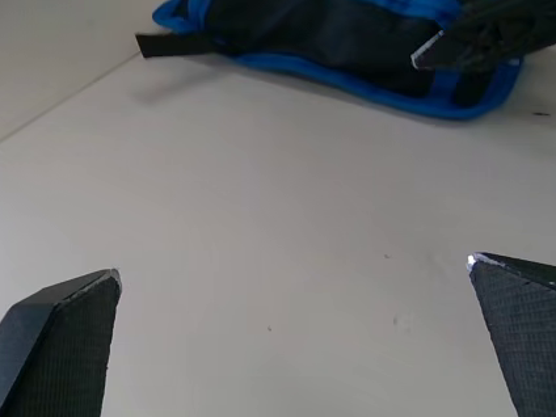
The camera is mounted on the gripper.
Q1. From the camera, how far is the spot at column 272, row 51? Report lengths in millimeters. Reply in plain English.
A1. From the lens, the spot at column 272, row 51 is about 308 millimeters away.

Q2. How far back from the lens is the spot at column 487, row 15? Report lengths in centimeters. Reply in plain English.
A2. From where the picture was taken, the spot at column 487, row 15 is about 23.6 centimeters away.

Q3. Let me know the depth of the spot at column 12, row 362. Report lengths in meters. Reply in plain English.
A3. The range from the camera to the spot at column 12, row 362 is 0.062 meters.

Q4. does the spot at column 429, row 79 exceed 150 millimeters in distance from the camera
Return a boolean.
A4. True

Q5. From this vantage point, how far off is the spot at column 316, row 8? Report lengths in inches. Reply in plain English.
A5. The range from the camera to the spot at column 316, row 8 is 11.6 inches.

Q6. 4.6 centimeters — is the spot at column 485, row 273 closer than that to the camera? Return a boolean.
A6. False

